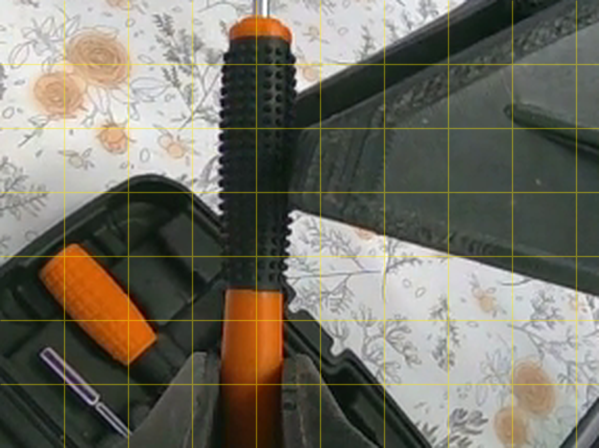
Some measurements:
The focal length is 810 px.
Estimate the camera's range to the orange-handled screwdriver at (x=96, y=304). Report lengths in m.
0.378 m
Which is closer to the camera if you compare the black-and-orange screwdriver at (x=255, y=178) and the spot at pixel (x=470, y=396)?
The black-and-orange screwdriver at (x=255, y=178)
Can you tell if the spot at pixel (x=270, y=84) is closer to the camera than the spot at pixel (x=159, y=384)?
Yes
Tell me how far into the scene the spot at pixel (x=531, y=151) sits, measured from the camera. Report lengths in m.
0.129 m
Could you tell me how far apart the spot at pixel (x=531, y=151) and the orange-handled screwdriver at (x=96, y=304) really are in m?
0.287 m
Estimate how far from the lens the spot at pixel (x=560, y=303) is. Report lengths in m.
0.614 m
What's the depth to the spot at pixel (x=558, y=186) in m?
0.131 m
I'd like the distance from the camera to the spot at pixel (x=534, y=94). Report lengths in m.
0.127 m
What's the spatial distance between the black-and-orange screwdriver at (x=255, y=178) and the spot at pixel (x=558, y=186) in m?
0.048 m
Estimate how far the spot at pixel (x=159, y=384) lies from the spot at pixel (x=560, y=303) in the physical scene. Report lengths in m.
0.349 m
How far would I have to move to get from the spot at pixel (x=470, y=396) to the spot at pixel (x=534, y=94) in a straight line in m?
0.422 m
